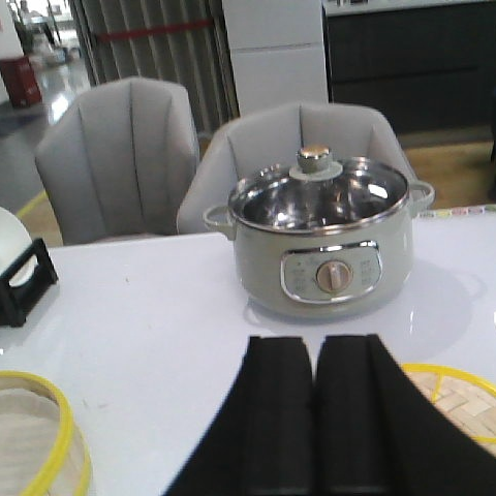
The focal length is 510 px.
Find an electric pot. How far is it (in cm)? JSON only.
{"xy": [317, 227], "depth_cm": 57.7}
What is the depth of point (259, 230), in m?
0.595
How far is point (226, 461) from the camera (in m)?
0.076
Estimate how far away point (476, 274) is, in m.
0.723
